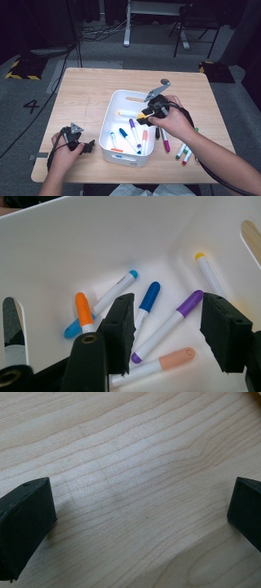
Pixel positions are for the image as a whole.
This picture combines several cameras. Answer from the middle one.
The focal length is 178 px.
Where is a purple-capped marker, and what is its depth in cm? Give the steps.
Position in the image: (168, 325)
Edge pixels: (132, 361), (202, 291)
Apparent span = sqrt((202 - 132)^2 + (361 - 291)^2) = 99 px
Actual span: about 13.9 cm
Distance = focal length * actual span / apparent span = 178 * 13.9 / 99 = 25.0 cm
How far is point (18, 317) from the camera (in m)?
0.278
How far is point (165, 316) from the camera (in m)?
0.260
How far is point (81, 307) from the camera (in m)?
0.236
